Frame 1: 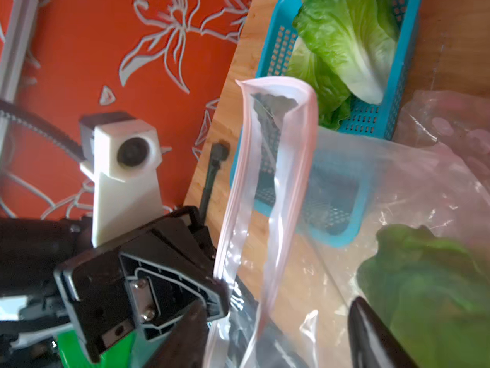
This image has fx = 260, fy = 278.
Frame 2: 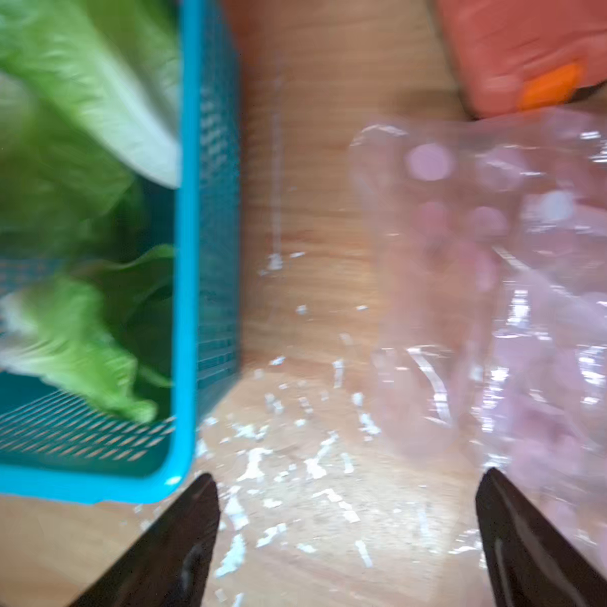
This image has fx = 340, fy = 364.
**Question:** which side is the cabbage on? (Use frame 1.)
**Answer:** right

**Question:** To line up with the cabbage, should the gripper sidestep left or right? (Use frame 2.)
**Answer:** left

